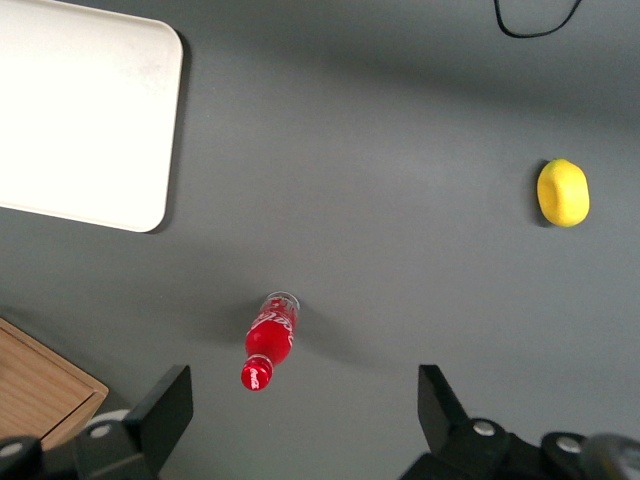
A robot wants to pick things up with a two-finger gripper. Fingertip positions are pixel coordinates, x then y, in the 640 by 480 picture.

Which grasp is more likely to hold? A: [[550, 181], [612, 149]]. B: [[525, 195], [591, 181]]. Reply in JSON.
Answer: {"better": "B", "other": "finger_hits_object"}

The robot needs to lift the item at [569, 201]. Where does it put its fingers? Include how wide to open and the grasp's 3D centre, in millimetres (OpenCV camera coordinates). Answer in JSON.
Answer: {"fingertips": [[525, 201], [592, 193]], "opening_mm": 86, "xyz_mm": [301, -55, 492]}

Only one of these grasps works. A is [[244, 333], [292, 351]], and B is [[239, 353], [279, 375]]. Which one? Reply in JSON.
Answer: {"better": "B", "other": "slips"}

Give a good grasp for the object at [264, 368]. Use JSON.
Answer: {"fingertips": [[237, 354], [284, 371]]}

